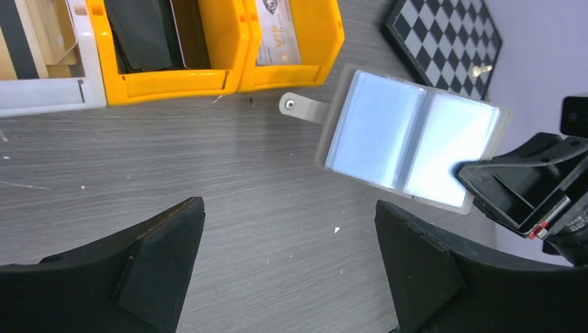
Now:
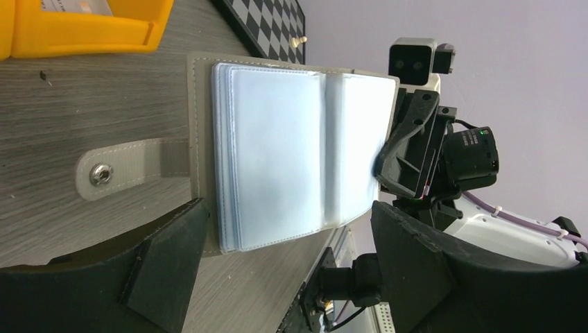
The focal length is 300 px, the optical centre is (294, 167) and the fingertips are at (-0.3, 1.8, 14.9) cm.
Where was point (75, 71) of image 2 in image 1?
[269, 97]
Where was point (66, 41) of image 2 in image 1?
[265, 81]
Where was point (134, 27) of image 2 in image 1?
[309, 70]
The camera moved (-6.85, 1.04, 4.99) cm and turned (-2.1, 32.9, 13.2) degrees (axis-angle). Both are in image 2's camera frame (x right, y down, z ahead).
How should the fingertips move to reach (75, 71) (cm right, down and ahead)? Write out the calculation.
In image 1: (269, 97)
Lens distortion: small, but there's too little parallax to triangulate reliably
Estimated depth ~ 23.7 cm
Right of the camera ~ -17.5 cm
Down from the camera ~ -7.7 cm
From the fingertips = (right, down, depth) - fingertips = (-17.5, -7.7, 23.7) - (-0.3, 1.8, 14.9) = (-17.2, -9.5, 8.8) cm
Between the fingers? no
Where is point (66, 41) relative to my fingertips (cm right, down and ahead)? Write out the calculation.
In image 1: (265, 81)
Lens distortion: too large to triangulate
Estimated depth ~ 19.7 cm
Right of the camera ~ -15.1 cm
Down from the camera ~ -8.4 cm
From the fingertips = (right, down, depth) - fingertips = (-15.1, -8.4, 19.7) - (-0.3, 1.8, 14.9) = (-14.8, -10.2, 4.8) cm
Between the fingers? no
